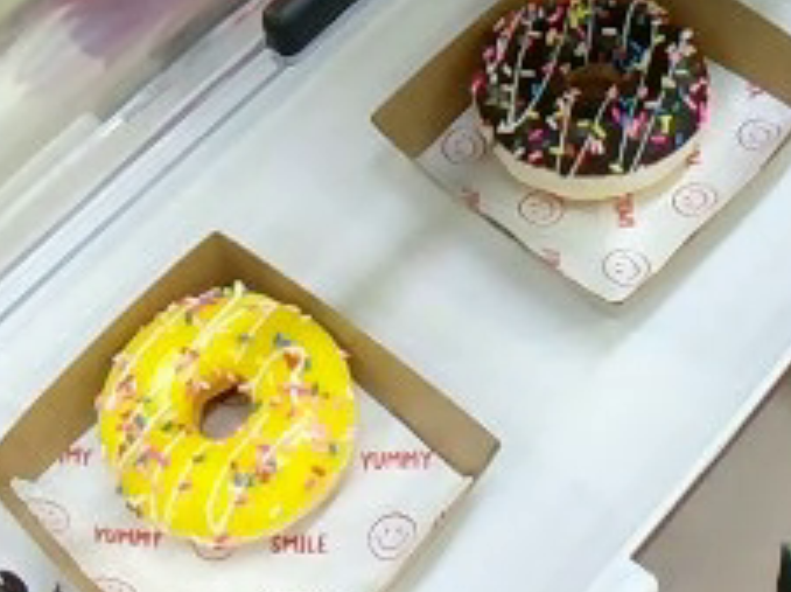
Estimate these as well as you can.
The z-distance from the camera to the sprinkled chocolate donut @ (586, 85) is 48.5 cm.
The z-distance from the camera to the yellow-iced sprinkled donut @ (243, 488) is 42.2 cm.
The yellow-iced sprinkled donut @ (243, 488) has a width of 8.9 cm.
